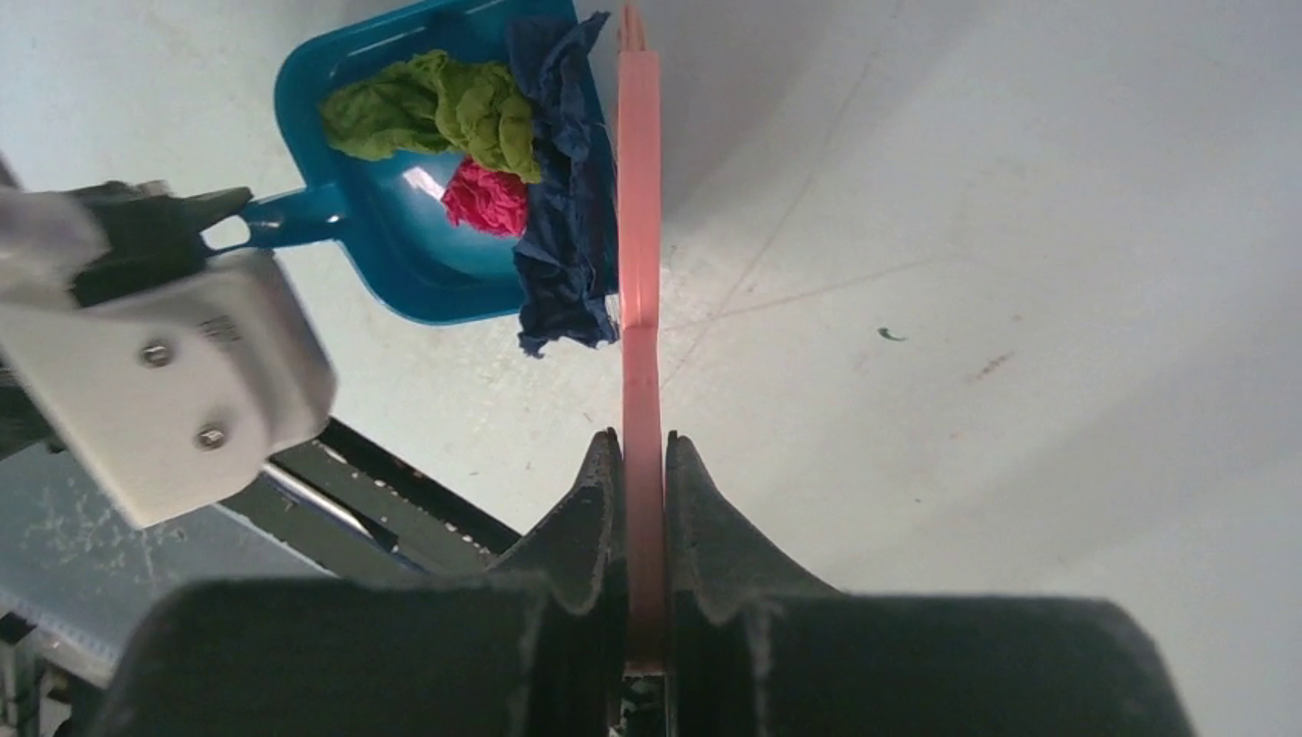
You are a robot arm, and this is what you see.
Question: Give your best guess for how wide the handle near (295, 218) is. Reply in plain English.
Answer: Around 1.9 cm, I'd say.

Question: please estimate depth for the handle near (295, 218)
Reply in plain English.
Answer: 25.4 cm.

